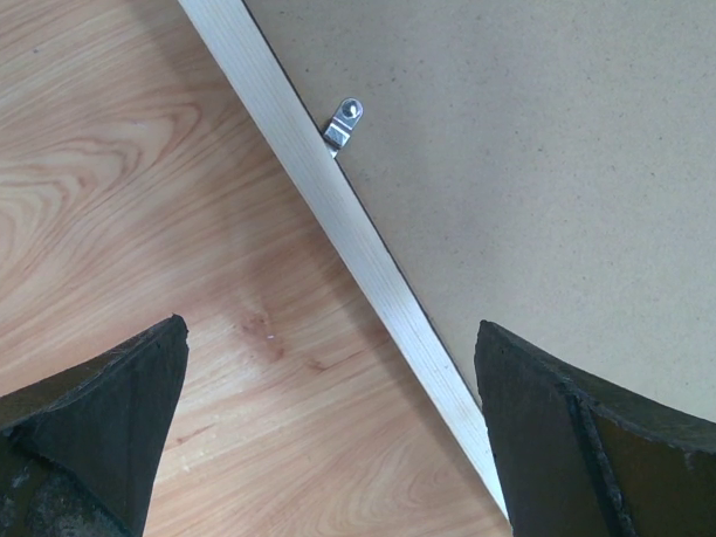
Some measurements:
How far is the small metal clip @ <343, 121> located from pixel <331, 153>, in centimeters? 1.4 cm
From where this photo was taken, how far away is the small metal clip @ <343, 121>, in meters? 0.207 m
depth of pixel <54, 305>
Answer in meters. 0.214 m
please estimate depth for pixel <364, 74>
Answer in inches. 8.0 in
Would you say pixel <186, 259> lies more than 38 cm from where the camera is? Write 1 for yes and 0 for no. 0
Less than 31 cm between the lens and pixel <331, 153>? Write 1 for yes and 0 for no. 1
